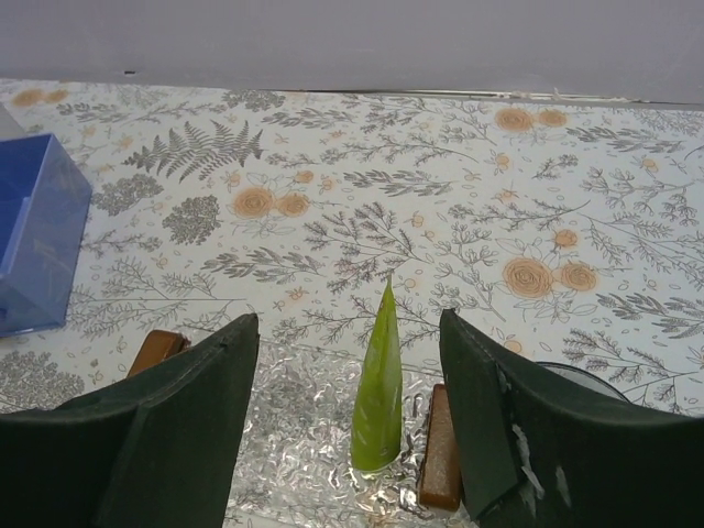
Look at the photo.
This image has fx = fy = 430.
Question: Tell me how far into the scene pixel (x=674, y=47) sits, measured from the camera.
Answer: 17.6 in

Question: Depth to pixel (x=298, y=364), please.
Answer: 12.9 in

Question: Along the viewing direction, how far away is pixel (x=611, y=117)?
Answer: 17.9 in

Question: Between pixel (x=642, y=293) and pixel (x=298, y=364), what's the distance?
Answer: 10.9 in

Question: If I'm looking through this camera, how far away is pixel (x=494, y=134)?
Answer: 17.9 in

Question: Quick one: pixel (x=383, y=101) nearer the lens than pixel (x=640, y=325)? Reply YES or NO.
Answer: NO

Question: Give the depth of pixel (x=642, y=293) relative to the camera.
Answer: 13.4 in

